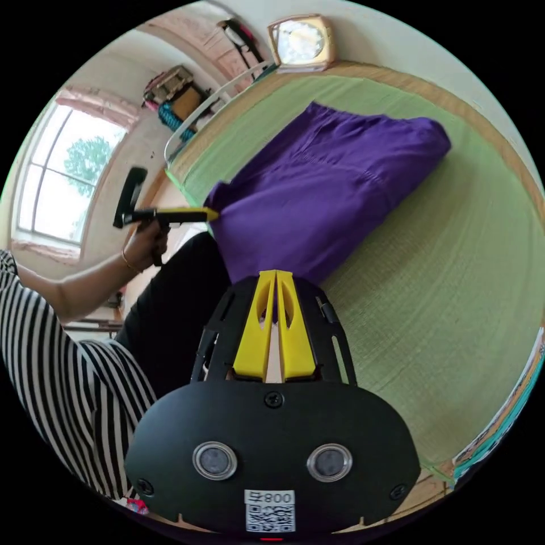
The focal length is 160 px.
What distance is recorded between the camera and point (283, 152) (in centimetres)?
25.8

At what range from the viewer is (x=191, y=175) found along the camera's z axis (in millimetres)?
417

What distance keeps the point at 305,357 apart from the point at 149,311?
31.8 centimetres

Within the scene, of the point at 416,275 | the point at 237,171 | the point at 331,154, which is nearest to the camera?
the point at 416,275

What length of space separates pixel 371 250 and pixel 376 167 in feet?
0.410

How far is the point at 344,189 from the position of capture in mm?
180

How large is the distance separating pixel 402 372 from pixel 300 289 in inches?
7.36

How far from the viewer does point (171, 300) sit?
261 millimetres

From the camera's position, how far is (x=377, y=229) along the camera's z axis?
7.36 inches

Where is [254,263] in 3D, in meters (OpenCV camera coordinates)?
(-0.029, -0.019, 0.225)

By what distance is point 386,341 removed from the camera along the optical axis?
0.158 metres

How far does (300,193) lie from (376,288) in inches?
6.70

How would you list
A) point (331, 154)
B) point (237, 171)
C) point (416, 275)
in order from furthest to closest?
1. point (237, 171)
2. point (331, 154)
3. point (416, 275)

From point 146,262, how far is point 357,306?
1.191 feet

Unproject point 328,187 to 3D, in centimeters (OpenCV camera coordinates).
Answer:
(7.6, -12.7, 19.6)

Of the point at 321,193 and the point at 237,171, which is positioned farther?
the point at 237,171

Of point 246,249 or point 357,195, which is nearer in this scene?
point 357,195

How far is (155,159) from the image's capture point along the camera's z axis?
1.622 meters

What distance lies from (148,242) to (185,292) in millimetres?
117

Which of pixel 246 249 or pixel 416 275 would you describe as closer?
pixel 416 275

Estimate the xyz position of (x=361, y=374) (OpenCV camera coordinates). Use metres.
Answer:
(0.110, 0.123, 0.161)

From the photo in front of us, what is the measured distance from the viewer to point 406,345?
145 mm

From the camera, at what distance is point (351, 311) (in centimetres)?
18.5
